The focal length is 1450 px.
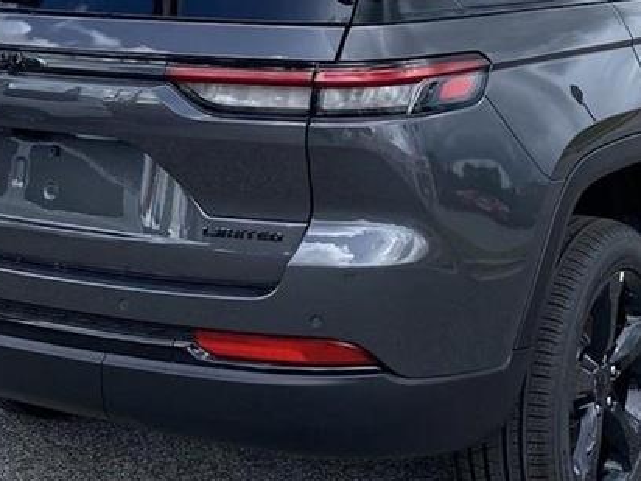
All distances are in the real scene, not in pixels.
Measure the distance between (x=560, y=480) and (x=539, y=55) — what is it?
37.8 inches

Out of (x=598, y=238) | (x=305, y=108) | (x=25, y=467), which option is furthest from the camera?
(x=25, y=467)

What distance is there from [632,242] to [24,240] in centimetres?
144

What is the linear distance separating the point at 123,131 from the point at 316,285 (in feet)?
1.66

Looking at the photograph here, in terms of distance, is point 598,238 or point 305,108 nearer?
point 305,108

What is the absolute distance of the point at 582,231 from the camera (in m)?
3.36

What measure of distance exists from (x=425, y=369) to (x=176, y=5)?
0.90 meters

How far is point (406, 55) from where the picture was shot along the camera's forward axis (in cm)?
283

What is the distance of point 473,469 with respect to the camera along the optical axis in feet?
11.0

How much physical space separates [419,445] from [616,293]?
78 centimetres

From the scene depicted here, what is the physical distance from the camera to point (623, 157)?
3.39 metres

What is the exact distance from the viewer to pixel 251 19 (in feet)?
9.39

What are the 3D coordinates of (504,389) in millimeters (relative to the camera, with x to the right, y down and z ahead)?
(391, 316, 3085)

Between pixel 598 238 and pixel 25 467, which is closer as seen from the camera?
pixel 598 238

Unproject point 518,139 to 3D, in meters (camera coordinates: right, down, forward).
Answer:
(0.42, -0.21, 3.02)

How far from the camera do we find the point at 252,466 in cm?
400

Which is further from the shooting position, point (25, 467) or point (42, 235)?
point (25, 467)

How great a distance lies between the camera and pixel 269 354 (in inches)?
115

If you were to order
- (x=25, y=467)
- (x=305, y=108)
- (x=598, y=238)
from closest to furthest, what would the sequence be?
(x=305, y=108), (x=598, y=238), (x=25, y=467)

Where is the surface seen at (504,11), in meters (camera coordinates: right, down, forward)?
(0.40, -0.50, 3.10)

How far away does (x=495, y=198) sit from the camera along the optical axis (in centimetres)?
296

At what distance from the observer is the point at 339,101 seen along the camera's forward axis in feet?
9.16

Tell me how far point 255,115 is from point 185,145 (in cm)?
16
